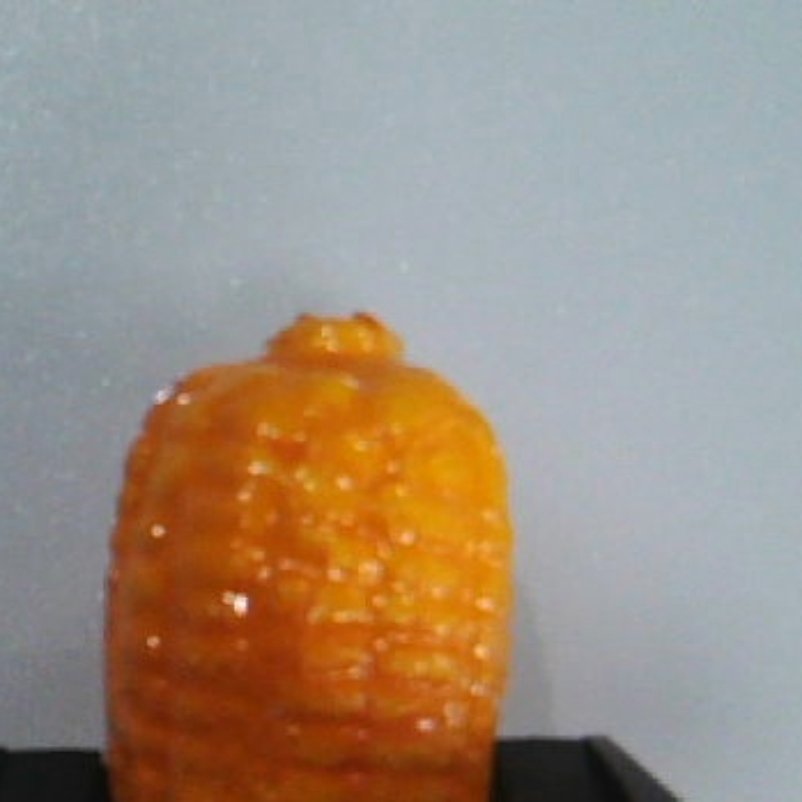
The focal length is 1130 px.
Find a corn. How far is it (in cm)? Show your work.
Pixel: (309, 734)
Edge pixels: (109, 708), (499, 708)
Size in pixels = 499 - 109 = 390 px
Real size ≈ 3.6 cm
Distance = focal length * real size / size in pixels = 1130 * 3.6 / 390 = 10.4 cm
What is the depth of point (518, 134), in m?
0.152
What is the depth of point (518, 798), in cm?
10.2
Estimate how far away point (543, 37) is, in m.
0.153
